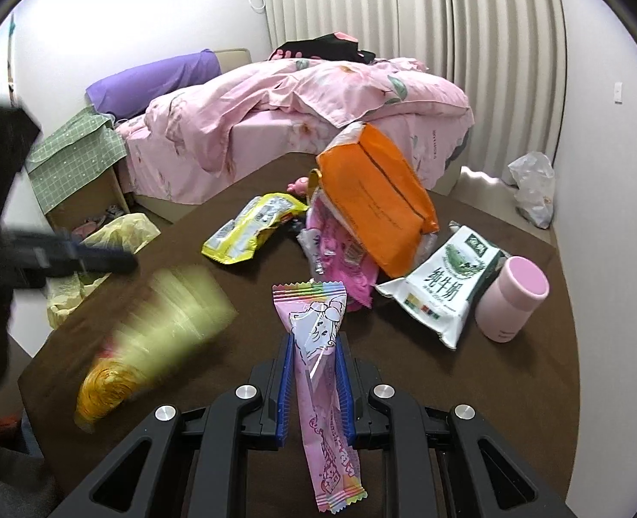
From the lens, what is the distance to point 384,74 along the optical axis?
0.428 metres

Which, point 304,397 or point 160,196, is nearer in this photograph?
point 304,397

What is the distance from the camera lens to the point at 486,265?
224mm

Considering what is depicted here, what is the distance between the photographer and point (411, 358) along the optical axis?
0.189 metres

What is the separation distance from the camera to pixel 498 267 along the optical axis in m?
0.233

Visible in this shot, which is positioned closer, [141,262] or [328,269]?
[328,269]

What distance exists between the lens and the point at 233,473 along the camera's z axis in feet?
0.140

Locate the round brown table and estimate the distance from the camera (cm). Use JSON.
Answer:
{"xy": [506, 395], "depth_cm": 15.7}

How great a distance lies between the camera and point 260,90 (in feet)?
1.912

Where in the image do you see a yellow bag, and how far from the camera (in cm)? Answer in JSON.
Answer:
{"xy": [252, 227], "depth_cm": 27.3}

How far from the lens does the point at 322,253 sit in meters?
0.190

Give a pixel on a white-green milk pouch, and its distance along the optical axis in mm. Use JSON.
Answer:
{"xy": [441, 283], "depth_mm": 212}

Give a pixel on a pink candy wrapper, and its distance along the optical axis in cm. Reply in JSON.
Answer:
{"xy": [319, 365], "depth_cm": 10.3}

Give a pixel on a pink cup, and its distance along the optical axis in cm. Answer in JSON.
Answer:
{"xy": [512, 304], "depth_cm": 17.3}

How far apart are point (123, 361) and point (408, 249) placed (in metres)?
0.257

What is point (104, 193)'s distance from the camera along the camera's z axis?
145.3cm

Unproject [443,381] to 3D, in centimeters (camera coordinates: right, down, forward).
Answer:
(9.8, 9.3, 17.4)

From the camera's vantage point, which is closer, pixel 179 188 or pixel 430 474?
pixel 430 474

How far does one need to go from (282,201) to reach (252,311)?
13.7 centimetres

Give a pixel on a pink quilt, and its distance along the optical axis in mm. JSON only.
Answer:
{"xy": [291, 98], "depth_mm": 481}

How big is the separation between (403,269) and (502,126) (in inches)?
78.62

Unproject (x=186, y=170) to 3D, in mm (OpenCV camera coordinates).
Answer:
(-482, -331, 853)

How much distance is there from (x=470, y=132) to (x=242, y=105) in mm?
1780
